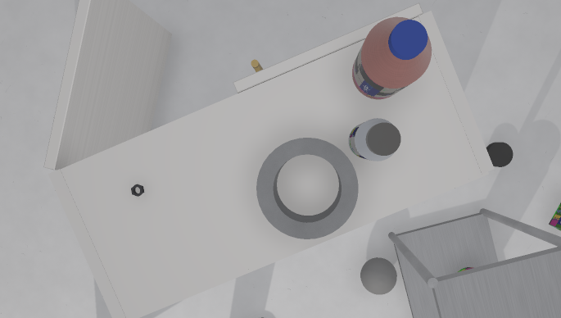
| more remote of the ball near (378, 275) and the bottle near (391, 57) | The ball |
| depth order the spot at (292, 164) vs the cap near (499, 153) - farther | The cap near (499, 153) |
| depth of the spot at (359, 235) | 801 mm |
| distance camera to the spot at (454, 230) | 772 mm |
